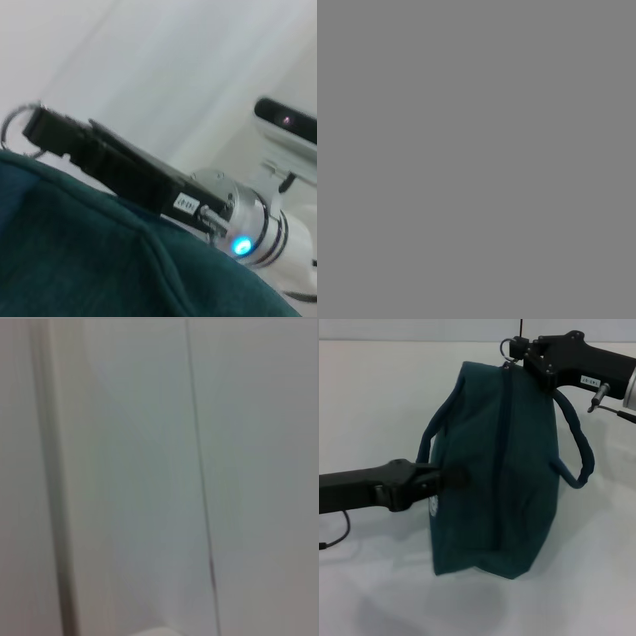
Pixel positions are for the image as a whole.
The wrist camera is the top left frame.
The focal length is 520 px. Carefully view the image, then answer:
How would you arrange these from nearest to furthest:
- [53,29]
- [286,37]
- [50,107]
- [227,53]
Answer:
[53,29] → [50,107] → [227,53] → [286,37]

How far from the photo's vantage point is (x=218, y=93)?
4.237 ft

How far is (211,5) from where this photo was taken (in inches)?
36.15

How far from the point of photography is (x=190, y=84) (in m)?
1.089

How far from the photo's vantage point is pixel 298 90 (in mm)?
1717

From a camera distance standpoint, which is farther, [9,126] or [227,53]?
[227,53]

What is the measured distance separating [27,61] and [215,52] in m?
0.544

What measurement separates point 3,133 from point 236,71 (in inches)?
28.82

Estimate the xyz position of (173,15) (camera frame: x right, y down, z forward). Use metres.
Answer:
(0.025, -0.227, 0.834)

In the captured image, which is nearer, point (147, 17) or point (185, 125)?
point (147, 17)

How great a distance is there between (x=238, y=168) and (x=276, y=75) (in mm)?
335

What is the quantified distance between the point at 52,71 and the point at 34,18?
3.94 inches

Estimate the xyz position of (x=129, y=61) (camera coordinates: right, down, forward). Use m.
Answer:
(-0.045, -0.151, 0.821)

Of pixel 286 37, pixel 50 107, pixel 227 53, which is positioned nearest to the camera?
pixel 50 107

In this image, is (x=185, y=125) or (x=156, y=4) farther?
(x=185, y=125)

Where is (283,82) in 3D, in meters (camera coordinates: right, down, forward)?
(0.413, -0.252, 1.714)

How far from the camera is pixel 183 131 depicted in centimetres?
126.7

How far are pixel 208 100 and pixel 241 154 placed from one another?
21.06 inches

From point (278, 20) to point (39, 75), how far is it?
789 millimetres

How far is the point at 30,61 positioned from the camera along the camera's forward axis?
24.79 inches

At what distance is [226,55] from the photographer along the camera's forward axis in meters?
1.146

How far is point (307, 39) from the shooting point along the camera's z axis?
63.82 inches

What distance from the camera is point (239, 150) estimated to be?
1.752 m
